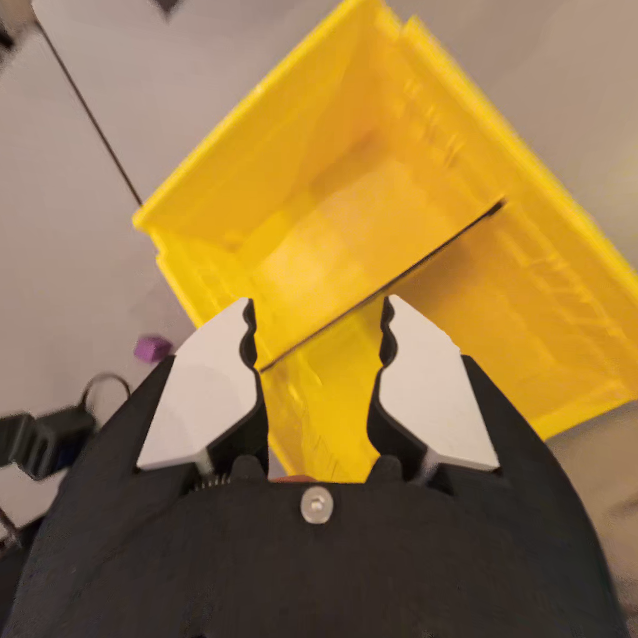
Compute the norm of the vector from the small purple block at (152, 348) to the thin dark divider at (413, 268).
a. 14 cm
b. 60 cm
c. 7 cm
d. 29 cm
d
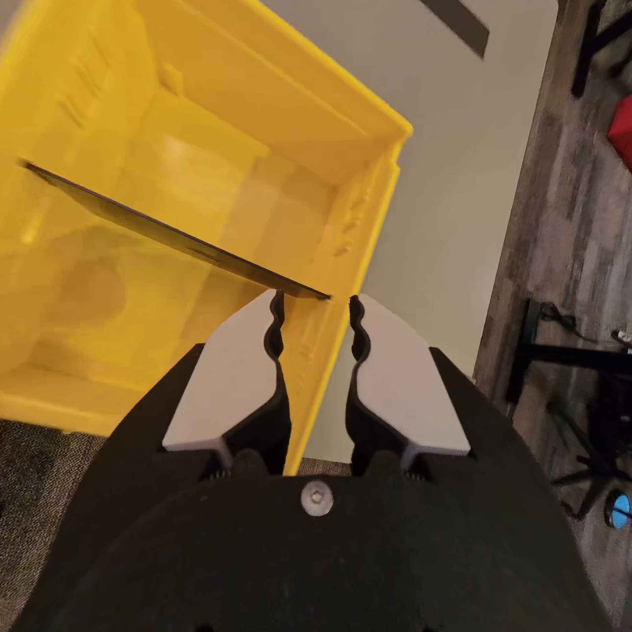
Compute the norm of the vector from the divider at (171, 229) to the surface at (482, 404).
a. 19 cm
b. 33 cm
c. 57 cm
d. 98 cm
a
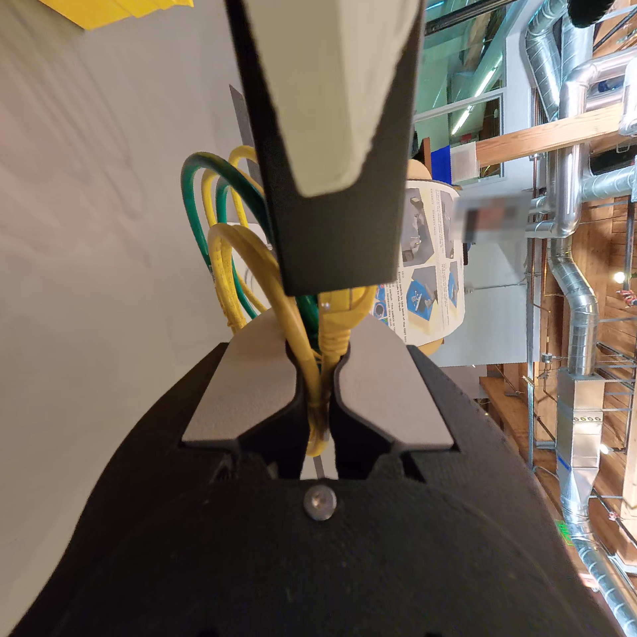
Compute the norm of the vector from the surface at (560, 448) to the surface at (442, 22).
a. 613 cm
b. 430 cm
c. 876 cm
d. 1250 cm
b
